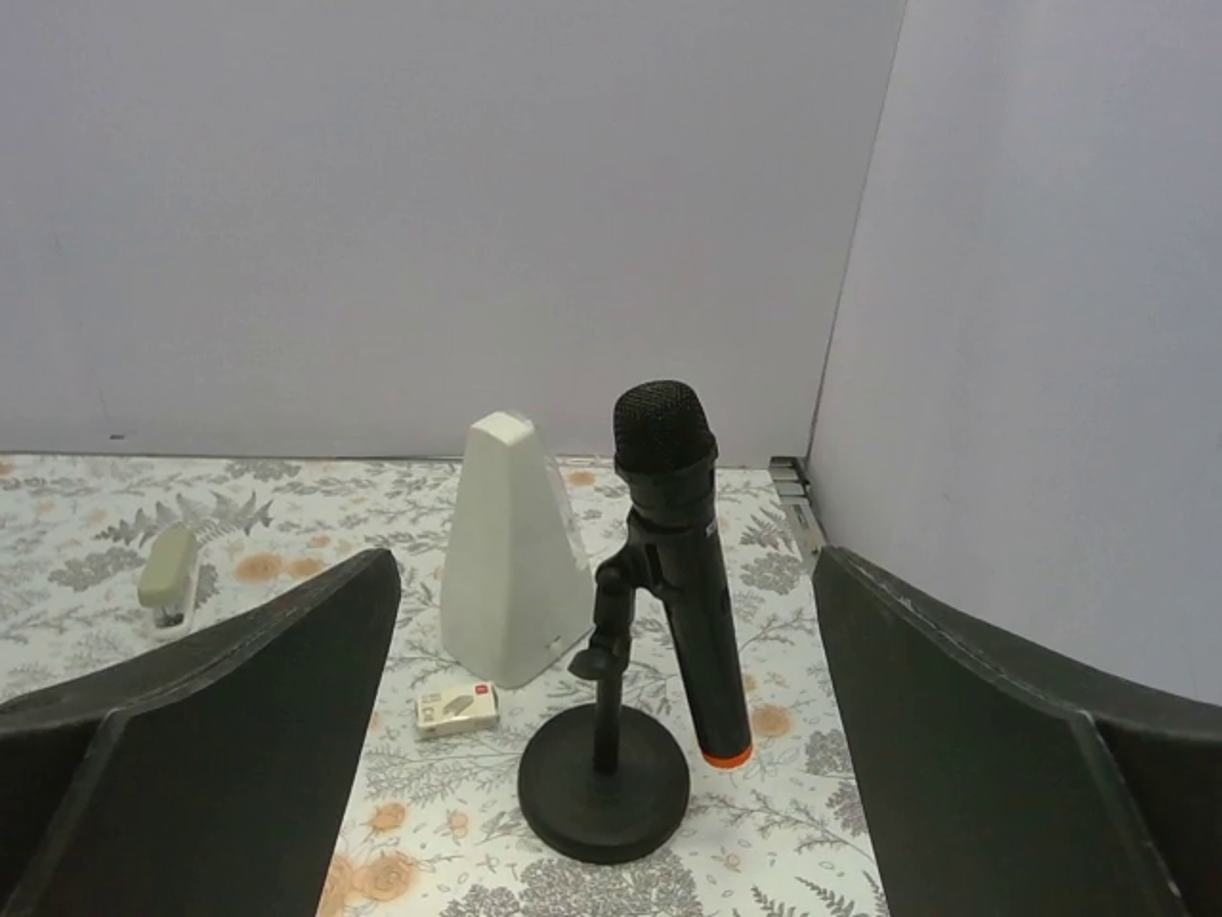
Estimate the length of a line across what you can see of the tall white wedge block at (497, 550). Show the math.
Actual size ~ 10.1 cm
Edges: (447, 550), (583, 550)
Size in pixels = 583 - 447 = 136 px
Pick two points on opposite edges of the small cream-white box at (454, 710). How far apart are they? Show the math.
Actual size ~ 5.7 cm
Edges: (417, 717), (498, 702)
Size in pixels = sqrt((498 - 417)**2 + (717 - 702)**2) = 82 px
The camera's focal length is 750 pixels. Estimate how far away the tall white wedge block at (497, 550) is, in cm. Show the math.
Distance = focal length * actual size / size in pixels = 750 * 10.1 / 136 = 55.7 cm
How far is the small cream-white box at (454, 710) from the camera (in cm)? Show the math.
Distance = focal length * actual size / size in pixels = 750 * 5.7 / 82 = 52.1 cm
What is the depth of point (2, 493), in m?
0.739
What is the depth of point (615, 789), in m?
0.481
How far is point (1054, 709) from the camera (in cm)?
7.0
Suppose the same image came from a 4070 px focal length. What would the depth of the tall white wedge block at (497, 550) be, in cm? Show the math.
Distance = focal length * actual size / size in pixels = 4070 * 10.1 / 136 = 302.3 cm
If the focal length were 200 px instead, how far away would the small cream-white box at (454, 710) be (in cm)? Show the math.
Distance = focal length * actual size / size in pixels = 200 * 5.7 / 82 = 13.9 cm
